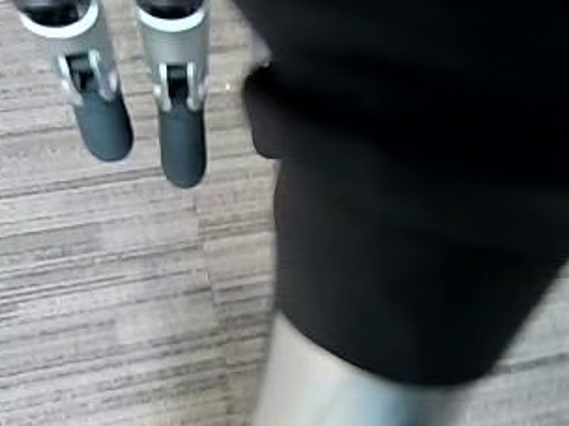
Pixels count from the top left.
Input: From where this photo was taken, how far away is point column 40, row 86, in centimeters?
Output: 66.0 cm.
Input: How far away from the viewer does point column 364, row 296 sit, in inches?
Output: 2.9 in.
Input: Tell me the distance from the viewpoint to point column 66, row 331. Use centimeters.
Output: 56.6 cm.
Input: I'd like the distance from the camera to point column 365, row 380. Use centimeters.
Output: 10.0 cm.
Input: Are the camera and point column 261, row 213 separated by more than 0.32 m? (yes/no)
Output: Yes.
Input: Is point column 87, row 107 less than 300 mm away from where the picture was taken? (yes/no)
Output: Yes.
